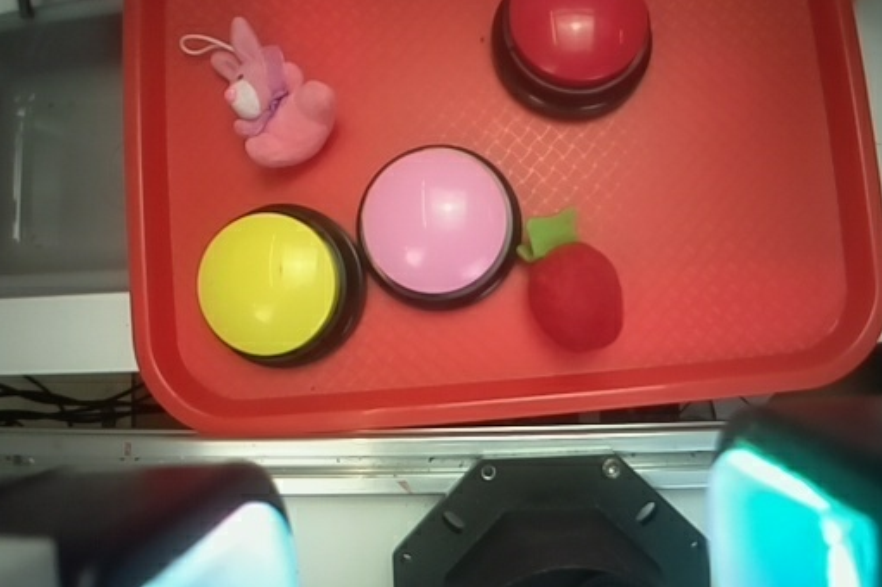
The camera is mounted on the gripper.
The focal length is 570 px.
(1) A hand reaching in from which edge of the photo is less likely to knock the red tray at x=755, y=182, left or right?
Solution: Left
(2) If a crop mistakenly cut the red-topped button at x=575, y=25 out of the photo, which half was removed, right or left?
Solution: Right
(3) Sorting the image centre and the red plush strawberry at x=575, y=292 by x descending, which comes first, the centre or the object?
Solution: The object
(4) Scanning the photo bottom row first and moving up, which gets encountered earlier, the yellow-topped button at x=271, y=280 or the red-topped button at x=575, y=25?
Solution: The yellow-topped button
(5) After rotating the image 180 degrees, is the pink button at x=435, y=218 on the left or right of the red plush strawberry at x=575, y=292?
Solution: Right
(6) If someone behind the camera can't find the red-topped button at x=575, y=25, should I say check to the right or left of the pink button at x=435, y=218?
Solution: Right
